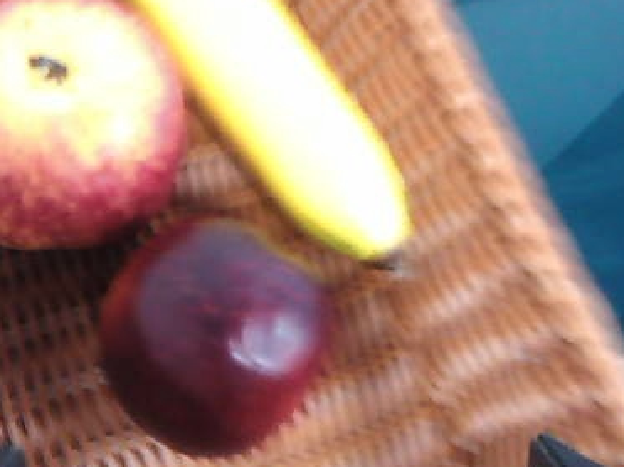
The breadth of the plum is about 5.9 centimeters.
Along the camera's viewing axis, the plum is 18.4 centimeters out.
